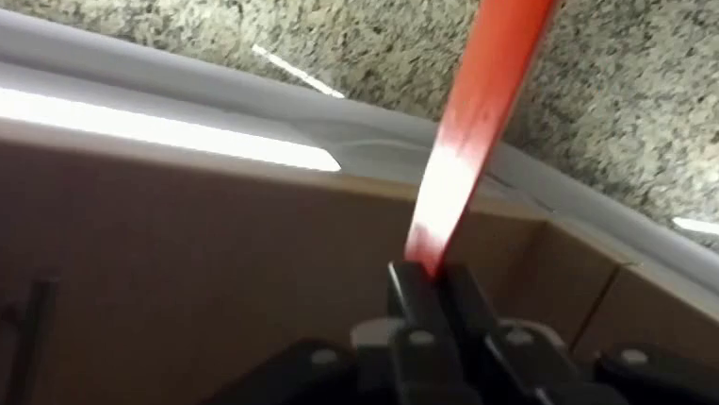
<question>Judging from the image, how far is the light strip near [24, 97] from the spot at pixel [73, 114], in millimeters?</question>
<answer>35 millimetres</answer>
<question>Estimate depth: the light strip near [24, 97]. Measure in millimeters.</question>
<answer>454 millimetres</answer>
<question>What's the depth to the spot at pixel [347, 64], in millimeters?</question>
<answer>771 millimetres</answer>
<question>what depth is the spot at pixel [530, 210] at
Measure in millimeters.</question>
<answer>588 millimetres</answer>
